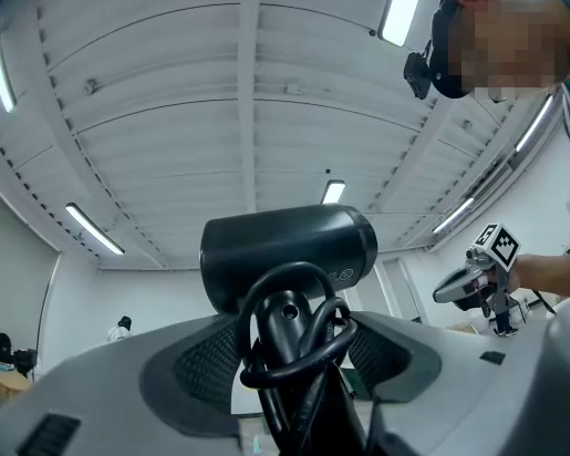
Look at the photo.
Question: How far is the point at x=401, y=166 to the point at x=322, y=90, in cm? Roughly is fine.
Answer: 161

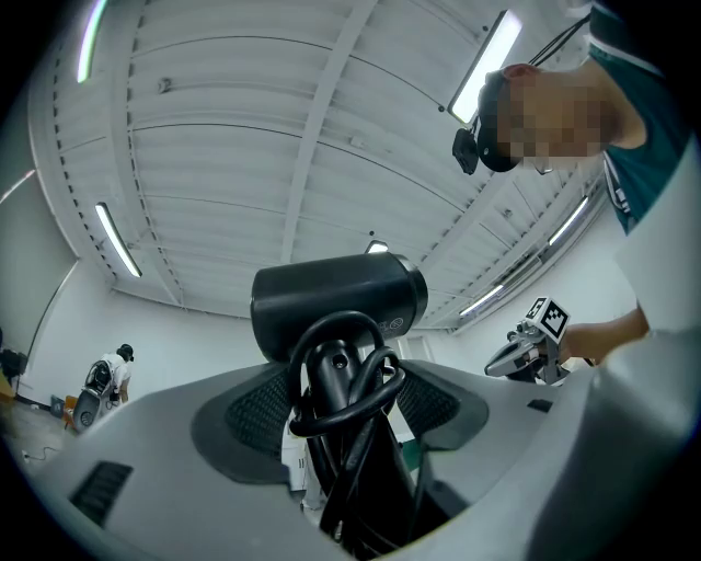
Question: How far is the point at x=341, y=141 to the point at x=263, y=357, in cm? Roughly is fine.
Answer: 352

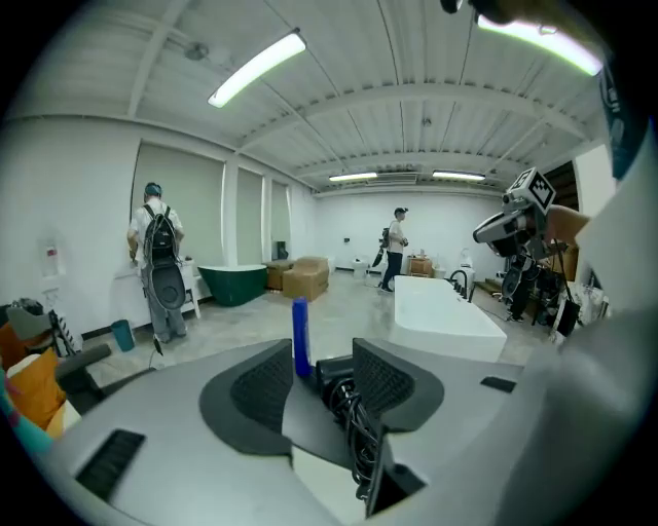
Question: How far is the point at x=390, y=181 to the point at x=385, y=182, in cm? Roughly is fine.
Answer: 18

